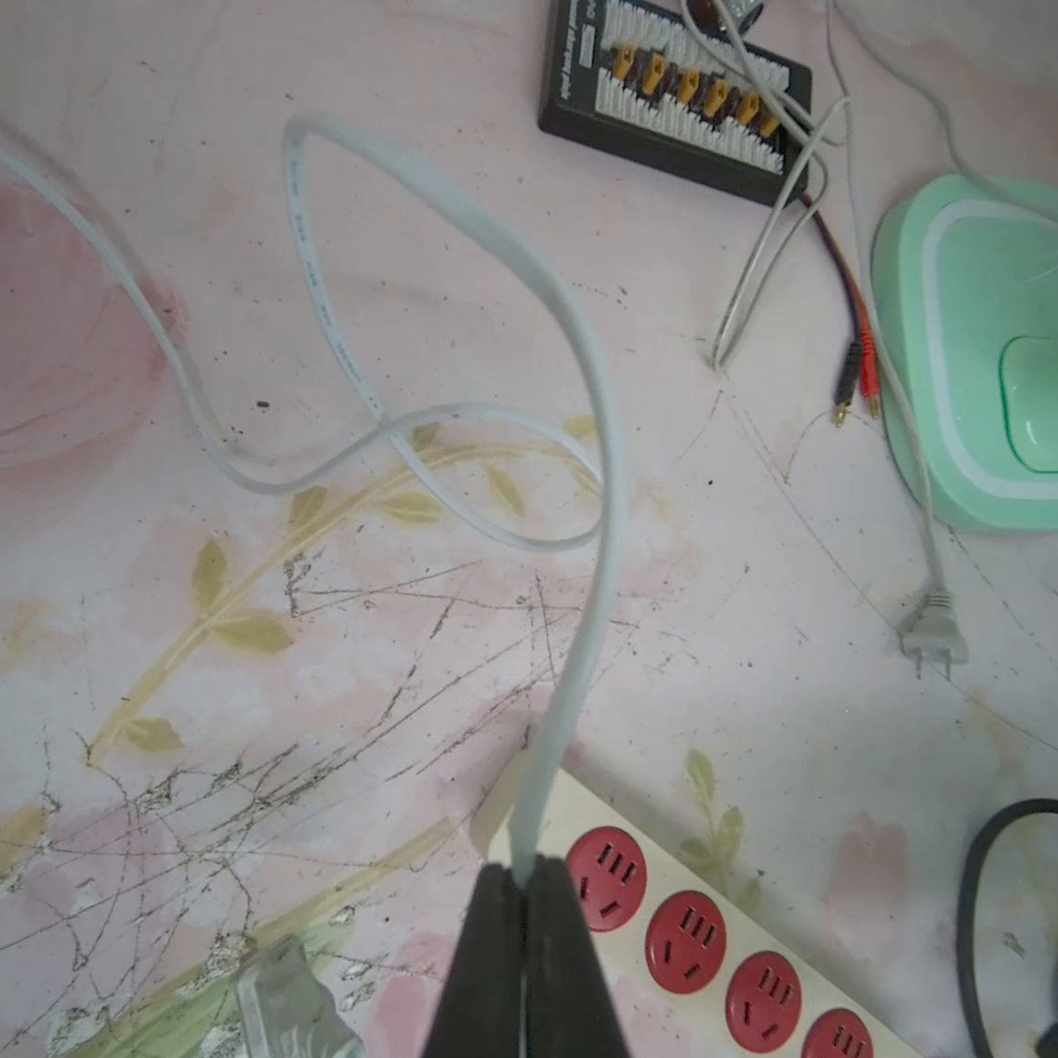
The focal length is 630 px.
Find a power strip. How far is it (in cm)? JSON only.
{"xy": [672, 932], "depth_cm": 25.5}
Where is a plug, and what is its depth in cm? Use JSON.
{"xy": [932, 641], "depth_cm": 32.9}
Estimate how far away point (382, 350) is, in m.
0.276
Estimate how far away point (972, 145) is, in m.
0.388
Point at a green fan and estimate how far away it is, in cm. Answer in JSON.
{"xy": [1038, 381], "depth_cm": 34.7}
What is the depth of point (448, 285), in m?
0.287
